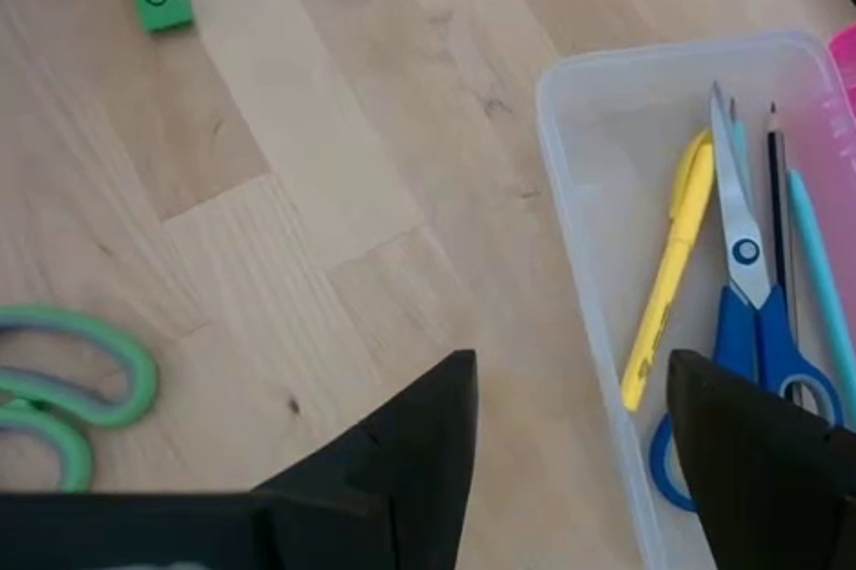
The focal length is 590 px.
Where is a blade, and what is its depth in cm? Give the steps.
Position in the image: (740, 224)
Edges: (715, 84), (754, 305)
Span in pixels = √((754 − 715)² + (305 − 84)²) = 224 px
Actual span ≈ 10.3 cm
Depth = focal length × actual span / span in pixels = 590 × 10.3 / 224 = 27.1 cm
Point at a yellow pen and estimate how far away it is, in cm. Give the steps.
Position in the image: (696, 168)
Edges: (634, 411), (707, 131)
Span in pixels = √((707 − 634)² + (411 − 131)²) = 289 px
Actual span ≈ 12.9 cm
Depth = focal length × actual span / span in pixels = 590 × 12.9 / 289 = 26.3 cm
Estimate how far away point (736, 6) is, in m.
0.295
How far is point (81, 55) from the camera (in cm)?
24.7
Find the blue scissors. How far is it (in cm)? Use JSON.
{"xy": [753, 332], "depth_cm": 24.2}
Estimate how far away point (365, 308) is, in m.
0.238
